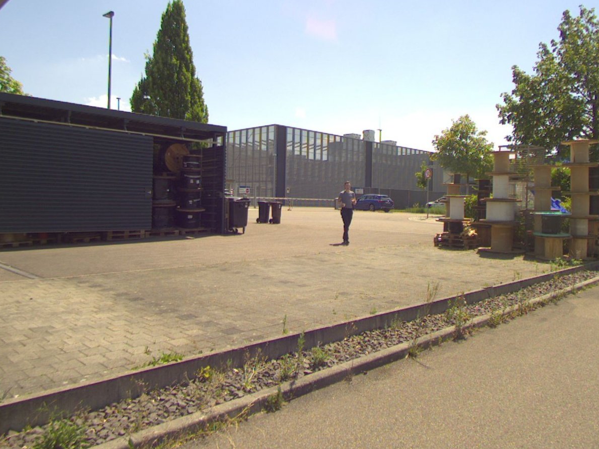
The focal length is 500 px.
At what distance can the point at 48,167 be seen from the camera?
12.6 metres

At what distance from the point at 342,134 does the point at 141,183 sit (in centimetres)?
5176

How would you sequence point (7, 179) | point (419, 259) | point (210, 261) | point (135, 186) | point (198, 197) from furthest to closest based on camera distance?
point (198, 197) > point (135, 186) > point (7, 179) > point (419, 259) > point (210, 261)

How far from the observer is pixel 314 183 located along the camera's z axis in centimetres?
6082

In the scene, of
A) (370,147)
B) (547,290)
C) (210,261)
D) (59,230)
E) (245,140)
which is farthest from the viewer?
(370,147)

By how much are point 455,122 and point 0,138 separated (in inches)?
1171

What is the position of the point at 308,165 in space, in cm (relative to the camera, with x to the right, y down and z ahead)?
(108, -677, 5987)

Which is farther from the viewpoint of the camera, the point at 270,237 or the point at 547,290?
the point at 270,237

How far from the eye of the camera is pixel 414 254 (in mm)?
12044

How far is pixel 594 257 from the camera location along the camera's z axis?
39.1ft

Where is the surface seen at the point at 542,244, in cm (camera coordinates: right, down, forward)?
(619, 49, 1308)

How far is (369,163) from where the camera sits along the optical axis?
68631 millimetres

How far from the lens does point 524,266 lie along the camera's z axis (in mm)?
10427

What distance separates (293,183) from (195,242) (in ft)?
147

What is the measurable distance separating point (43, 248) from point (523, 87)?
21.4m

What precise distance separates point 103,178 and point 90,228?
4.51 feet

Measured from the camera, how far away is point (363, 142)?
67.4 m

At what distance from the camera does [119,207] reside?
46.0ft

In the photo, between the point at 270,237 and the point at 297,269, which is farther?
the point at 270,237

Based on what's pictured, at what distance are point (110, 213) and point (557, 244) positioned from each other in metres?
11.6

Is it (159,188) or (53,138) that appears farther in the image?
(159,188)

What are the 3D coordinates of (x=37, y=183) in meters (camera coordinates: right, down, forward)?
(-6.71, -1.01, 12.45)

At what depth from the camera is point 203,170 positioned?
17.7 meters
